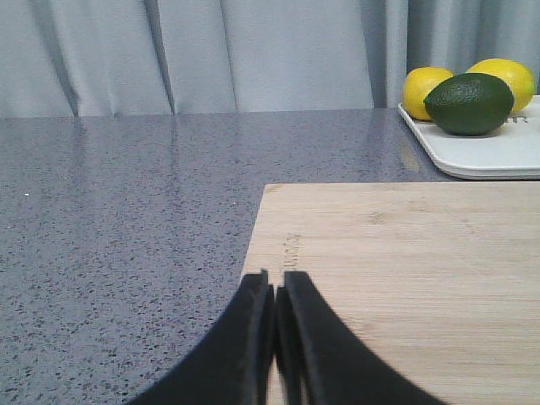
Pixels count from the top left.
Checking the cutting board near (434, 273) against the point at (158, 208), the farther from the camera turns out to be the point at (158, 208).
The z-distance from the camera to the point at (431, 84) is 54.9cm.
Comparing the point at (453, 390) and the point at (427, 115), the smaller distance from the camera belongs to the point at (453, 390).
